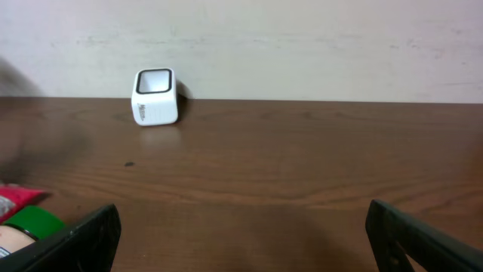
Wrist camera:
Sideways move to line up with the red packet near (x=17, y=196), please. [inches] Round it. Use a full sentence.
The left-right offset of the red packet near (x=17, y=196) with respect to the end effector is 11 in to the left.
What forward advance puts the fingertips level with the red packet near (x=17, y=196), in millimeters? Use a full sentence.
Looking down the gripper's axis, the fingertips are behind the red packet near (x=17, y=196) by 177 mm.
